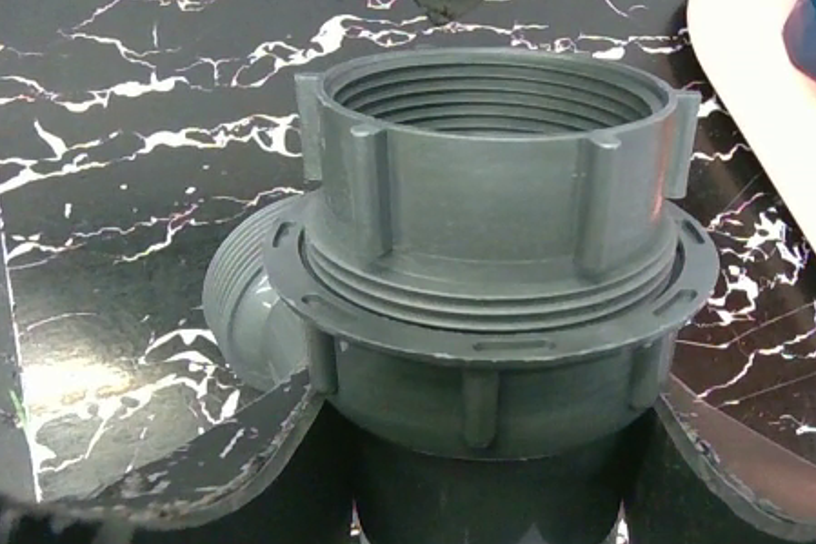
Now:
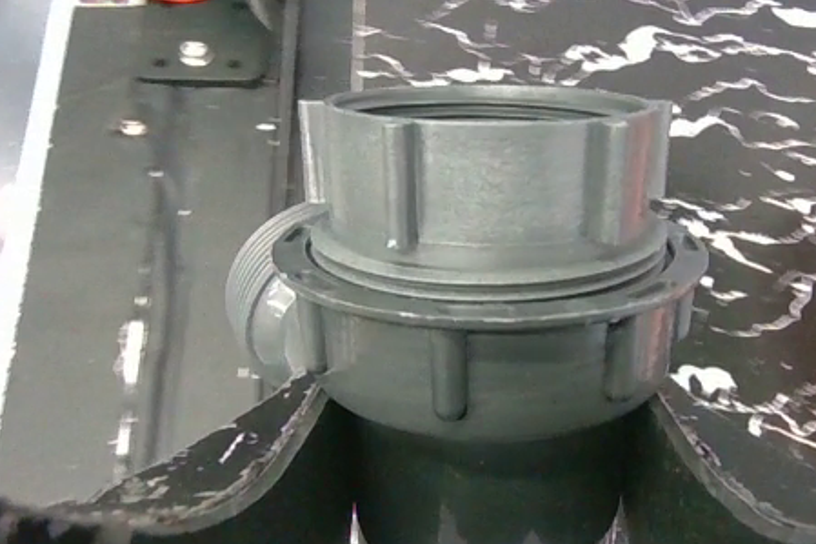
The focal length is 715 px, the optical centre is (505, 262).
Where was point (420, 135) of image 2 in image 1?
moved
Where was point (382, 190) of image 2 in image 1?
moved
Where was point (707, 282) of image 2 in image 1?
hidden
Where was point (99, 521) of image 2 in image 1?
on the gripper
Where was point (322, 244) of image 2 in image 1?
moved
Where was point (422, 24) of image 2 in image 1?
[67, 35]
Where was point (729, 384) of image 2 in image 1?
hidden
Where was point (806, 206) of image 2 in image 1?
hidden
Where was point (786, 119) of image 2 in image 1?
hidden
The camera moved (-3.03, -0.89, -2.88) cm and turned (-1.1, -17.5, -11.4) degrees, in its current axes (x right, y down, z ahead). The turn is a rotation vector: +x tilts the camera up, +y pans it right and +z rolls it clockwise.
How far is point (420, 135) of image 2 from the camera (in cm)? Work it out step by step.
Match in image 1: it moved, so can't triangulate
Depth by eye ~ 8.8 cm
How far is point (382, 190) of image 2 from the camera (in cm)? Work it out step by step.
Match in image 1: it moved, so can't triangulate
Depth by eye ~ 9.3 cm
